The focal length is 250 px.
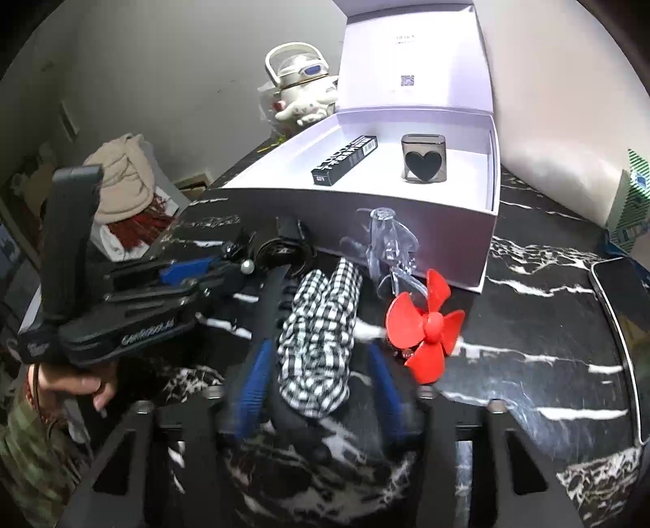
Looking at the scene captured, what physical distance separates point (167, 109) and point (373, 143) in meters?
0.90

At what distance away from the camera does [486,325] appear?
0.392 ft

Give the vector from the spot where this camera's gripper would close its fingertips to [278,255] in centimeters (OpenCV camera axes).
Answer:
(-3.0, -5.2, 4.3)

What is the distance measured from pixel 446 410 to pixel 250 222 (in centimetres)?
21.9

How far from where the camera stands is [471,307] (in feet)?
0.43

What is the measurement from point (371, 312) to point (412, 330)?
0.156 feet

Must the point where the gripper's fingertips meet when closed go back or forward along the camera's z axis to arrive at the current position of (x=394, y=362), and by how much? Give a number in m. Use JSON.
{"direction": "back", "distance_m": 0.034}

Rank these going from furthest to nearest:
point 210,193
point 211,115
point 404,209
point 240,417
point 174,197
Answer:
1. point 174,197
2. point 211,115
3. point 210,193
4. point 404,209
5. point 240,417

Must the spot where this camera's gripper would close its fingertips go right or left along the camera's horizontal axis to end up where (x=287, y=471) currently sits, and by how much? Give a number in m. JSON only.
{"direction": "left", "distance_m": 0.018}

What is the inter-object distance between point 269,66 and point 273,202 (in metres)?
0.29

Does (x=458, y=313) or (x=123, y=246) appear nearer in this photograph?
(x=458, y=313)

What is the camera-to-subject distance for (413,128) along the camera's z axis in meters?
0.27

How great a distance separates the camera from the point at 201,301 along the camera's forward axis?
0.15 meters

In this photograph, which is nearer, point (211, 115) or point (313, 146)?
point (313, 146)

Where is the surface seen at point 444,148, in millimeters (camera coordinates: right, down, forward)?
(115, -119, 190)

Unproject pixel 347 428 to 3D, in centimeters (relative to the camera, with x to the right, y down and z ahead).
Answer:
(1.3, 7.5, 10.8)

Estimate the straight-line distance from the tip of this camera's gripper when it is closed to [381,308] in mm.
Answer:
45

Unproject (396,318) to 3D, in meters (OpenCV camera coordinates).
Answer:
(0.033, 0.018, 0.104)

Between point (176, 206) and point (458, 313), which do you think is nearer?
point (458, 313)

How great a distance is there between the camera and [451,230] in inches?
4.59

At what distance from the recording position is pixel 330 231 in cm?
17.5

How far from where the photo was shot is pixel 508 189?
189mm

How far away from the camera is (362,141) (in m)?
0.29

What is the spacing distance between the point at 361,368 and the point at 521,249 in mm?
147

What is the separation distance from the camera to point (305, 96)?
0.29 m

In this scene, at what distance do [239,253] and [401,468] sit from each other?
19.1 centimetres

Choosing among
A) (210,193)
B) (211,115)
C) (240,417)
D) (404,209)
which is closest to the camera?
(240,417)
